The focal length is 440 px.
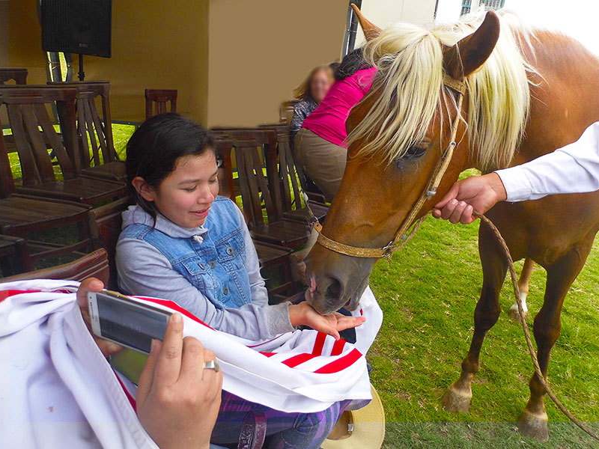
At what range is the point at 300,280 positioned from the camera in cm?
241

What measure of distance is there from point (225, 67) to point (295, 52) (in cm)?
204

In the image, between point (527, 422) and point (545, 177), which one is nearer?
point (545, 177)

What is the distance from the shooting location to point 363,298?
1471 millimetres

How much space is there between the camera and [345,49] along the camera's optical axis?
15.6 ft

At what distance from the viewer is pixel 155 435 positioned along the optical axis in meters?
0.60

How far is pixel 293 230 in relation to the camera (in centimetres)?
274

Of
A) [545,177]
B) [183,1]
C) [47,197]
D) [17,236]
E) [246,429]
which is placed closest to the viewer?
[246,429]

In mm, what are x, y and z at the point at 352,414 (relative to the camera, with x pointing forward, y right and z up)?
(1725, 209, -753)

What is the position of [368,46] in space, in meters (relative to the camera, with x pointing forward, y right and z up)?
(1.47, 0.23, 0.60)

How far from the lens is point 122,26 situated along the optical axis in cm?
525

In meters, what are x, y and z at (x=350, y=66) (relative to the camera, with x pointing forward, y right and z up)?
(2.09, 0.24, 0.76)

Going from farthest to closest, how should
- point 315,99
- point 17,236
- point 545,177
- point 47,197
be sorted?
point 315,99 → point 47,197 → point 17,236 → point 545,177

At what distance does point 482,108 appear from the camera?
4.45ft

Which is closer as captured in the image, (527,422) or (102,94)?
(527,422)

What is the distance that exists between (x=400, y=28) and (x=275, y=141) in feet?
5.09

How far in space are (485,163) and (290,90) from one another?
1546mm

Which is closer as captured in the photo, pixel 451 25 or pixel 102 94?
pixel 451 25

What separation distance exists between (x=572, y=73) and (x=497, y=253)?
0.88 metres

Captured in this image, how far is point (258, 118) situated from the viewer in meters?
2.74

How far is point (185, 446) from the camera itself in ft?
1.96

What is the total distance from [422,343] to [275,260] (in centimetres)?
121

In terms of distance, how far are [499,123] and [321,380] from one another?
96 centimetres
